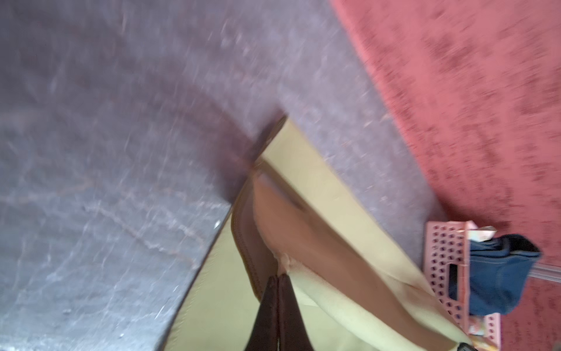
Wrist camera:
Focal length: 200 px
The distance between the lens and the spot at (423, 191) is 50.9 cm.
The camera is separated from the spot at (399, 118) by 45.5 cm.
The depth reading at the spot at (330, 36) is 31.8 cm.
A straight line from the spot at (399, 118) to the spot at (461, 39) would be 16.8 cm long.
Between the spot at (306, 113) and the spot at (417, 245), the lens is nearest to the spot at (306, 113).
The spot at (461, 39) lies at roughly 30.5 cm from the camera.
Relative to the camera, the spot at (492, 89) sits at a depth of 33.3 cm.
